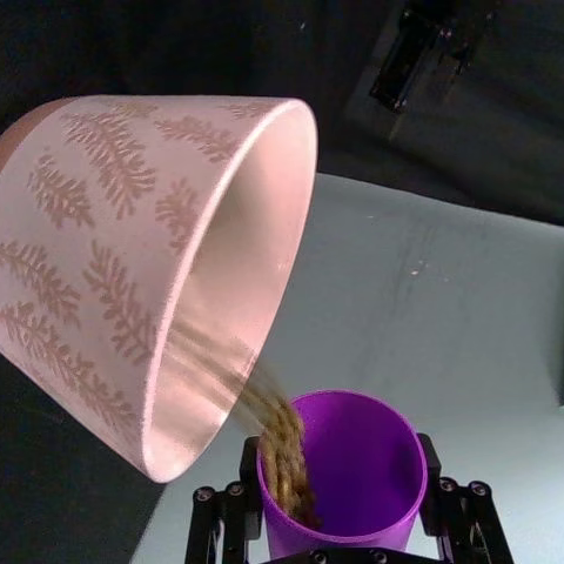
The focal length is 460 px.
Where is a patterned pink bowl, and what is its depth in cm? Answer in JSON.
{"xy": [107, 270], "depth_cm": 10.8}
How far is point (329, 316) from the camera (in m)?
0.822
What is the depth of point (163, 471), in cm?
13.7
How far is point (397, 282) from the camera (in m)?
0.854
